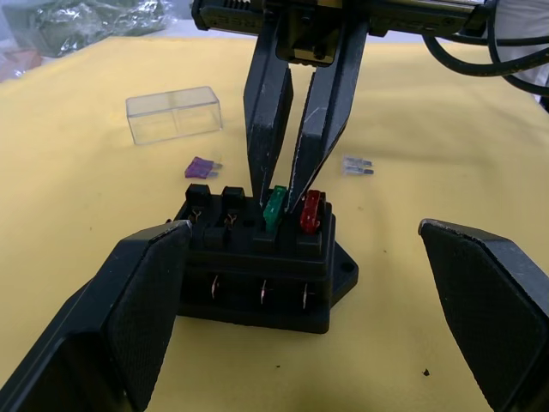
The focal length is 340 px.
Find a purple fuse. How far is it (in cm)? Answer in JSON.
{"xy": [201, 167], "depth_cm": 21.0}
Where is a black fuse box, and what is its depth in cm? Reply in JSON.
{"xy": [280, 279], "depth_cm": 11.6}
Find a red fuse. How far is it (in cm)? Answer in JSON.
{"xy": [310, 222], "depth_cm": 11.6}
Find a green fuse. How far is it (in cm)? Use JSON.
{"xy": [273, 210], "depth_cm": 12.2}
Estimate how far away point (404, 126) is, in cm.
23.7
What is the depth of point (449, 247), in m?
0.084
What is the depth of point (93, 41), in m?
0.543
